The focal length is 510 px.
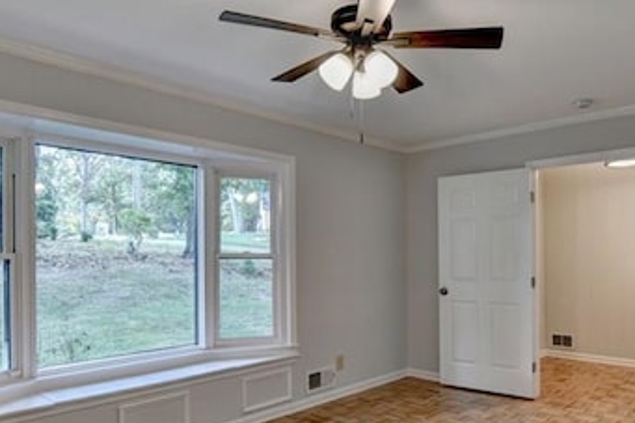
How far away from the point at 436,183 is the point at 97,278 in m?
3.20

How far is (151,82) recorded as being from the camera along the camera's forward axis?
11.4 feet

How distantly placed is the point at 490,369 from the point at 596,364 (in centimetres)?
200

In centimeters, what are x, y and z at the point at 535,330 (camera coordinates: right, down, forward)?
(192, 105, 423)

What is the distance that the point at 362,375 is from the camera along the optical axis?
467cm

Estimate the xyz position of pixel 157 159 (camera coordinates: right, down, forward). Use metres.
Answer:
(-1.11, -0.34, 3.76)

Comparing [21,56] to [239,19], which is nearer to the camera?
[239,19]

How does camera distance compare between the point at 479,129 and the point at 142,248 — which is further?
the point at 479,129

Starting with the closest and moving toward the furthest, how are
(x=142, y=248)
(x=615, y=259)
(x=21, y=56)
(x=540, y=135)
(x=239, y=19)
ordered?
(x=239, y=19) < (x=21, y=56) < (x=142, y=248) < (x=540, y=135) < (x=615, y=259)

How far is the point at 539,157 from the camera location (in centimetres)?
438

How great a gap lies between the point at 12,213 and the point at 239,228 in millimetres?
1524

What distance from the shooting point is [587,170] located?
5.86 metres

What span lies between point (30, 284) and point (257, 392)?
170 centimetres

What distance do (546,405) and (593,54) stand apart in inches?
110

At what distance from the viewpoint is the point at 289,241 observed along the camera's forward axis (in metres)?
4.18

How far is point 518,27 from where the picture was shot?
2606 mm

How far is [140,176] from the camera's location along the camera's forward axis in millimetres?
3719

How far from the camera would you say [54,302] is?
3224 millimetres

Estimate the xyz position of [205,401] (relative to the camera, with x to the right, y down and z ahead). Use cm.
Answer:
(-77, 134, 349)

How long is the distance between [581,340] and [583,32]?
4402 mm

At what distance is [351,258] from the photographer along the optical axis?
4.68 meters

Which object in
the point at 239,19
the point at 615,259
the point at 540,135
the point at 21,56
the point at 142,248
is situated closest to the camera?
the point at 239,19

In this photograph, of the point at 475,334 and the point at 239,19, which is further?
the point at 475,334
